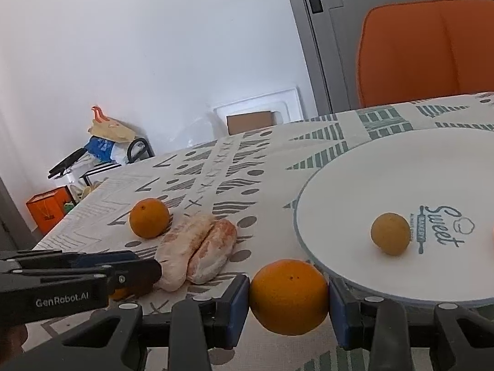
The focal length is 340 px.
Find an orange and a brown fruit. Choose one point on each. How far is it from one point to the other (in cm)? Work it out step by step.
Orange: pixel (287, 299), depth ≈ 12.1 cm
Brown fruit: pixel (389, 231), depth ≈ 21.1 cm
Gap in the image plane ≈ 6.6 cm
Depth gap = 21.1 − 12.1 = 9.0 cm
Total distance = √(gap in the image plane² + depth gap²) = √(6.6² + 9.0²) = 11.2 cm
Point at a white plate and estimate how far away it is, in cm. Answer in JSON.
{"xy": [453, 181], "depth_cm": 26.3}
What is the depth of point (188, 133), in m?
1.633
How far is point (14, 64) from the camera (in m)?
1.628
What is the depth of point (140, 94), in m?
1.725
